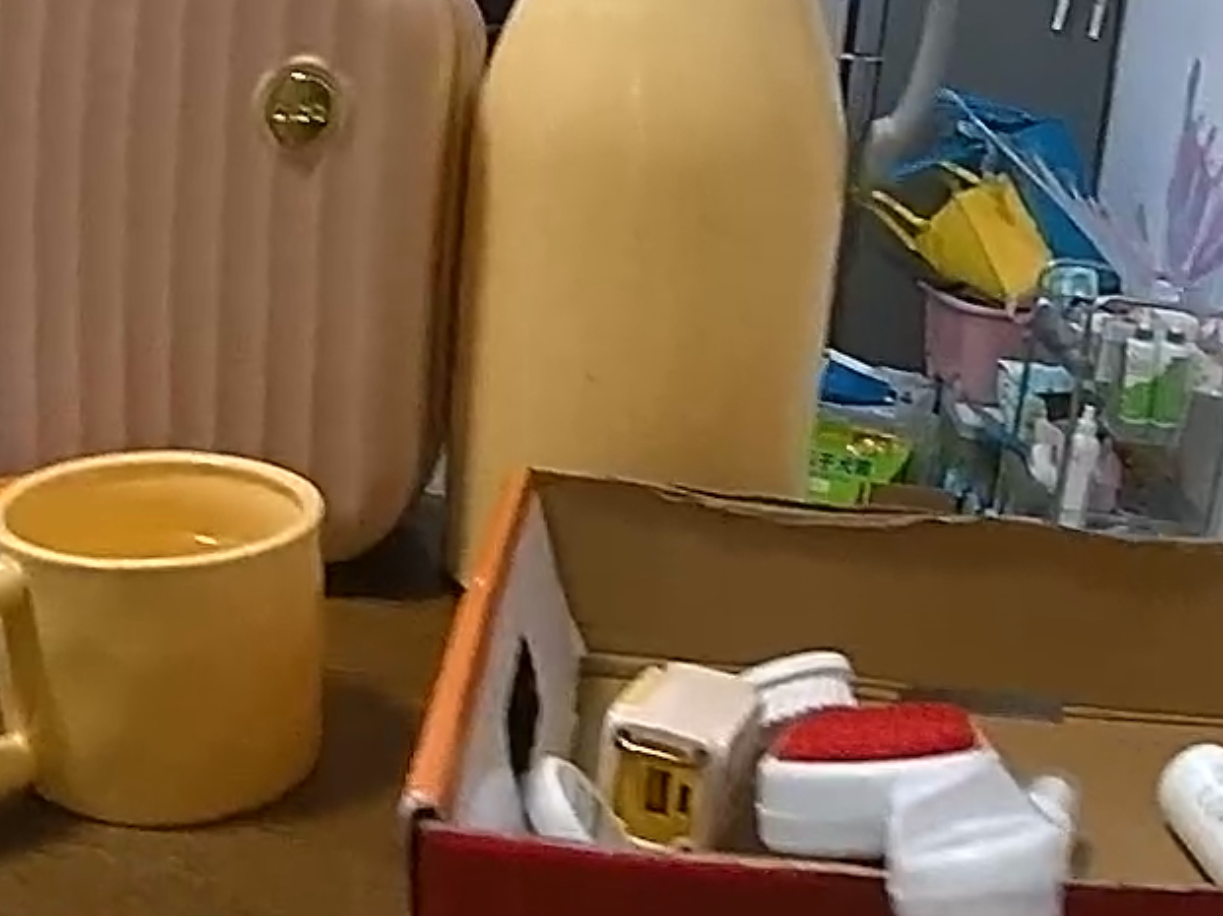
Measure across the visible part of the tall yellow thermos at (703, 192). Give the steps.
Physical size ≈ 13.4 cm
Endpoints: (478, 144), (842, 223)
Size in pixels = √((842 - 478)² + (223 - 144)²) = 372 px
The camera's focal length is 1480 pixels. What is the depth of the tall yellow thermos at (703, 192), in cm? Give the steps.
Distance from the camera = focal length × physical size / size in pixels = 1480 × 13.4 / 372 = 53.3 cm
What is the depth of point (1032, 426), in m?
2.336
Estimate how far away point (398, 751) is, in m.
0.436
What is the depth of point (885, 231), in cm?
300.1
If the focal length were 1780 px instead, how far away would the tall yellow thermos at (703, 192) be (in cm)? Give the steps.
Distance from the camera = focal length × physical size / size in pixels = 1780 × 13.4 / 372 = 64.1 cm
